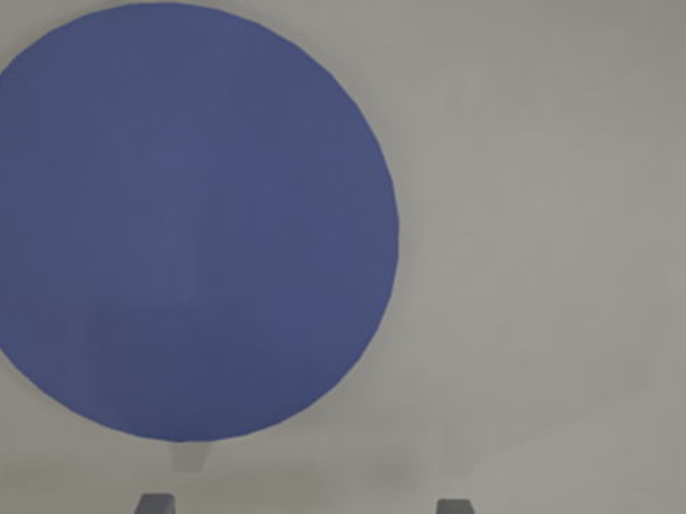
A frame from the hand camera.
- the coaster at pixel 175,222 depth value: 119 mm
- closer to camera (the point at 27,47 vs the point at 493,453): the point at 27,47
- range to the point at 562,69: 120 mm
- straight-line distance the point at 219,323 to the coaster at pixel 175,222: 27 mm
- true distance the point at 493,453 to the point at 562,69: 97 mm
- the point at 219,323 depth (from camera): 126 mm
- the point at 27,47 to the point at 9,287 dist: 55 mm
